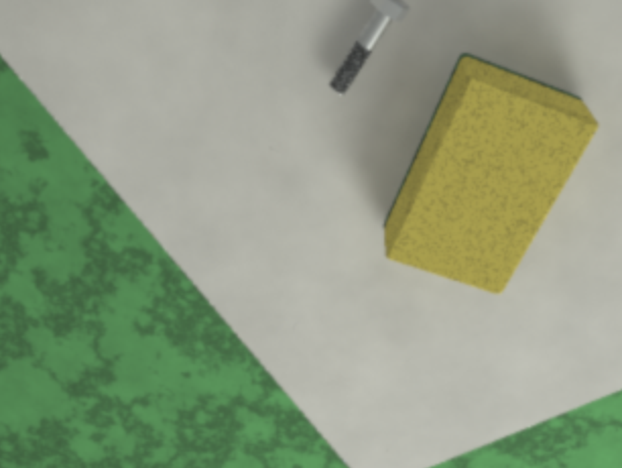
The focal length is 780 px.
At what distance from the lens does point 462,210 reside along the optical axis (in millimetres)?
392

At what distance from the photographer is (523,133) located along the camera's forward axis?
14.58 inches

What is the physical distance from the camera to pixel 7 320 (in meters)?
1.62

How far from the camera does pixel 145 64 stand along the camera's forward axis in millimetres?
401

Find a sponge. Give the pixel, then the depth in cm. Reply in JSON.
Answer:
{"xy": [486, 173], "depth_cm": 38.2}

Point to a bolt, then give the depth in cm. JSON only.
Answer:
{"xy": [368, 37], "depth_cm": 37.5}

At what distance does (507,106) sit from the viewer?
1.196 ft

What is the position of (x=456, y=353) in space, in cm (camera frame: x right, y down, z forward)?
(9.1, 7.4, 48.1)

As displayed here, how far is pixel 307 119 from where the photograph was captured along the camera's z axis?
0.41 metres

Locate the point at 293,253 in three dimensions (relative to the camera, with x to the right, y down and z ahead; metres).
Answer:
(-0.010, 0.011, 0.451)

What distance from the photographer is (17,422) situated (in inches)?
69.20

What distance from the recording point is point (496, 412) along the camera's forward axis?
1.652 feet
